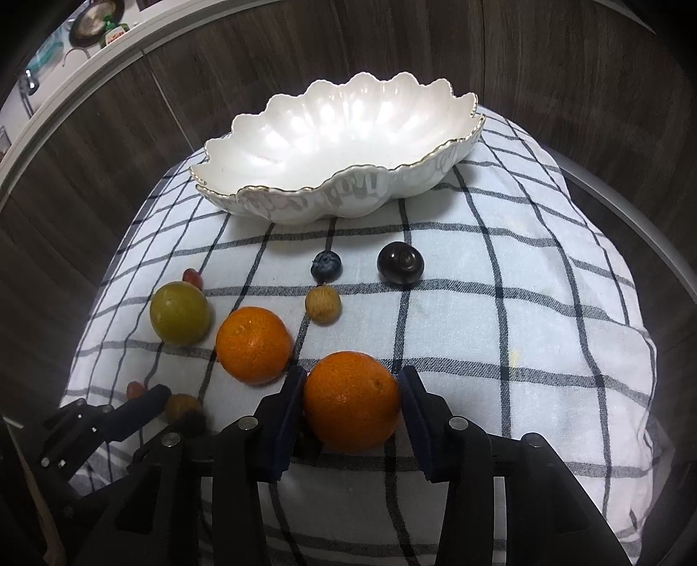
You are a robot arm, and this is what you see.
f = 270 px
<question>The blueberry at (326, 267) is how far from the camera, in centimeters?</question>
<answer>18cm</answer>
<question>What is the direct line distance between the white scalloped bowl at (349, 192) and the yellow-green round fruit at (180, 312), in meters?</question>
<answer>0.13m</answer>
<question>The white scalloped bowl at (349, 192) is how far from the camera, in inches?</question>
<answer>6in</answer>
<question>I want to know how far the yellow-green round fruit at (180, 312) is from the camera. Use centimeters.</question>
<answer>15cm</answer>
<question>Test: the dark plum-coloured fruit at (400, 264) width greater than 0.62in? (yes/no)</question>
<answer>yes</answer>
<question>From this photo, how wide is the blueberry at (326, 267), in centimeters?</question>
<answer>2cm</answer>
